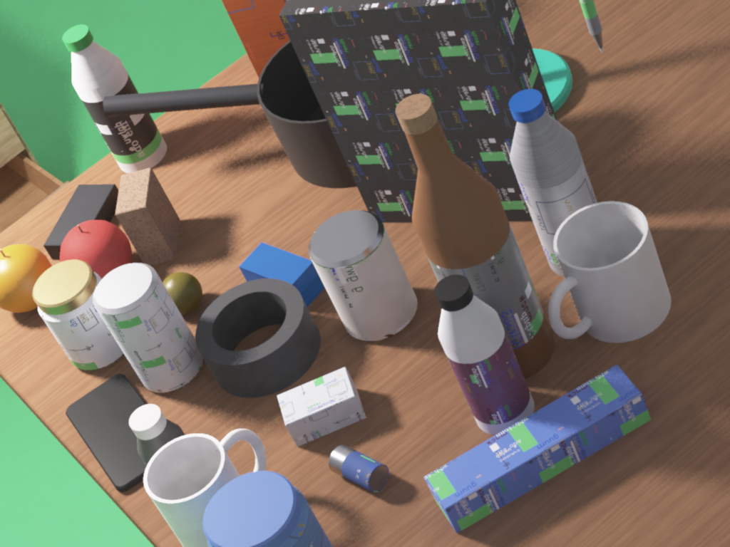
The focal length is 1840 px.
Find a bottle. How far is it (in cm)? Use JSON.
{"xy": [547, 169], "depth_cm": 162.4}
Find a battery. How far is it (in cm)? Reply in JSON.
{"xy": [358, 468], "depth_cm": 160.5}
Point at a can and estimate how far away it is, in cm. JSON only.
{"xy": [363, 275], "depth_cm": 168.0}
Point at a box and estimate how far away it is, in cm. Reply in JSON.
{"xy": [408, 60], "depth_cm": 167.7}
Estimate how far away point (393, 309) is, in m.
1.72
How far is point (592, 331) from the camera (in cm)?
164.9
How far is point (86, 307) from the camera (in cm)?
179.3
